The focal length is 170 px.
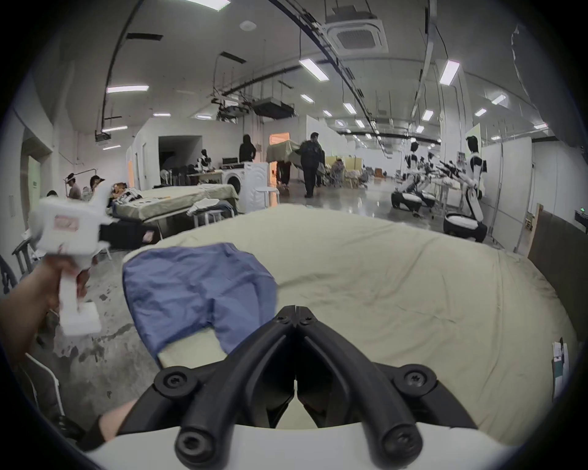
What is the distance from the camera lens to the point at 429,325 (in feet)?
0.873

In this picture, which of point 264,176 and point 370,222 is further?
point 264,176

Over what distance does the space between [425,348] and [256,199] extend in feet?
8.648

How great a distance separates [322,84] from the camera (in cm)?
571.4

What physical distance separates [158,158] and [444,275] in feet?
23.897

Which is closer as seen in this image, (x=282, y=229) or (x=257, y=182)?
(x=282, y=229)

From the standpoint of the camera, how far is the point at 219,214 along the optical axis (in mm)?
1358

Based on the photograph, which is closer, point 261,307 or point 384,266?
point 261,307

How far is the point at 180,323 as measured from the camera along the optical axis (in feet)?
0.889

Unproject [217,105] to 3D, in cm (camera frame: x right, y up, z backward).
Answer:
(-327.8, 556.5, -565.0)

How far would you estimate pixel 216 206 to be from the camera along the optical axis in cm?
131.2

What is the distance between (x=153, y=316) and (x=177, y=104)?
7.656m

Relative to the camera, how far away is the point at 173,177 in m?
5.419

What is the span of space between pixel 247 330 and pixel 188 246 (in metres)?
0.510

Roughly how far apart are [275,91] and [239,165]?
6.473 meters

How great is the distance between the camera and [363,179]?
6.937 metres

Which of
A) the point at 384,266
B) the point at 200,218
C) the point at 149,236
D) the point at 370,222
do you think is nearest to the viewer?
the point at 149,236

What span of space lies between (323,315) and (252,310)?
14.3 centimetres

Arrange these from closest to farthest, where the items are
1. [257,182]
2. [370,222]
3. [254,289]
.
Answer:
[254,289] < [370,222] < [257,182]

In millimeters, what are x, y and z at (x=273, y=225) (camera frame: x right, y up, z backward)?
(-102, 46, -866)

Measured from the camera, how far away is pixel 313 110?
6.822m

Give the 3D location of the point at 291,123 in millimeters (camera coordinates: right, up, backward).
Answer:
(-107, 5069, -6853)

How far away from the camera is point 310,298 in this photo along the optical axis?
1.243ft
